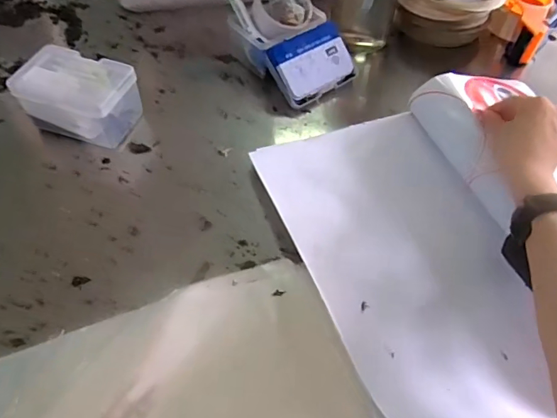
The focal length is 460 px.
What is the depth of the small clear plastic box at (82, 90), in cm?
59.1
